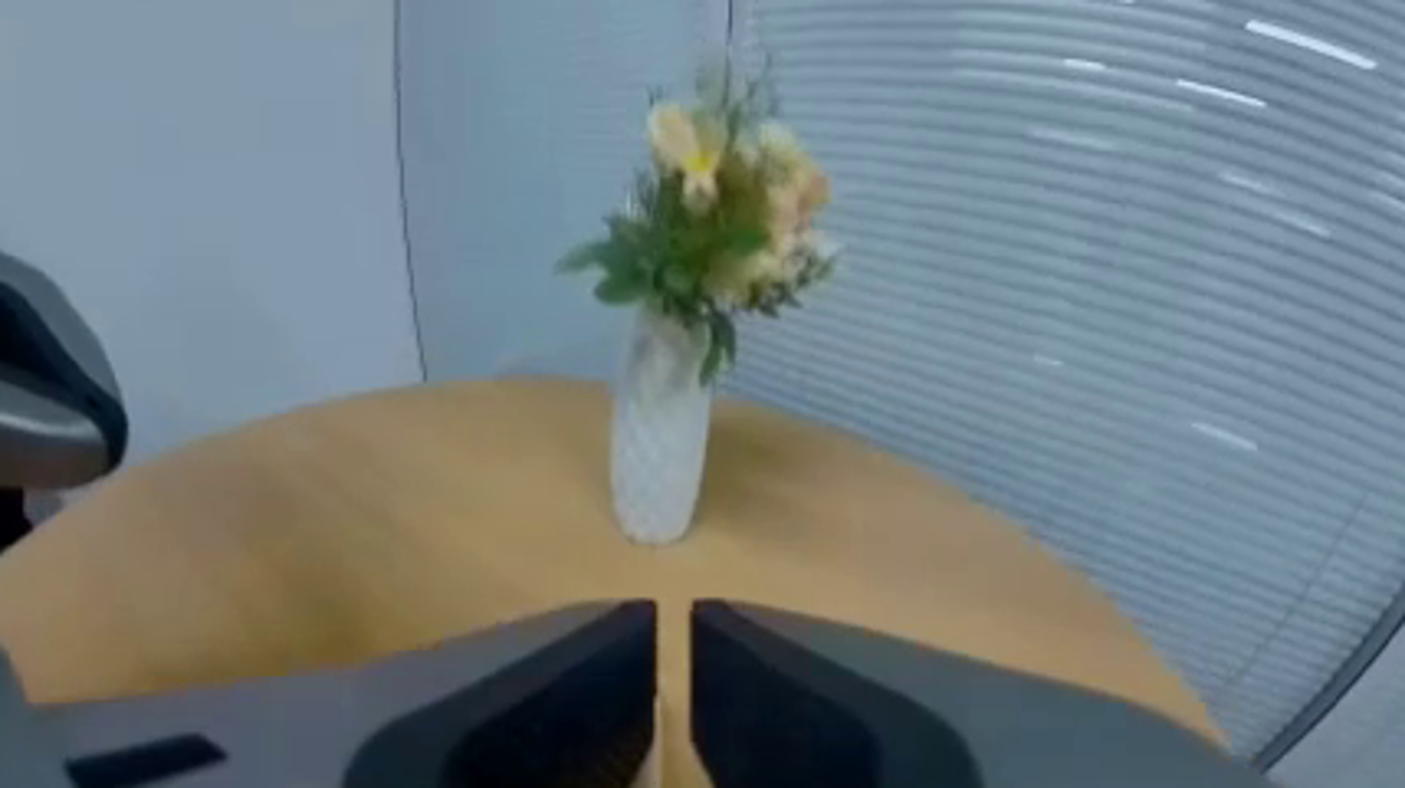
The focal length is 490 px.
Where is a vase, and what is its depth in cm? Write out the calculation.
Pixel: (661, 421)
Opposite edges: (613, 424), (707, 434)
Size in pixels = sqrt((707 - 613)^2 + (434 - 424)^2) = 95 px
Actual size: about 7.0 cm
Depth = focal length * actual size / size in pixels = 490 * 7.0 / 95 = 36.1 cm
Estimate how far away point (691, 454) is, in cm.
36.7
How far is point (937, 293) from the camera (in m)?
0.539
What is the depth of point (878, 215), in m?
0.561
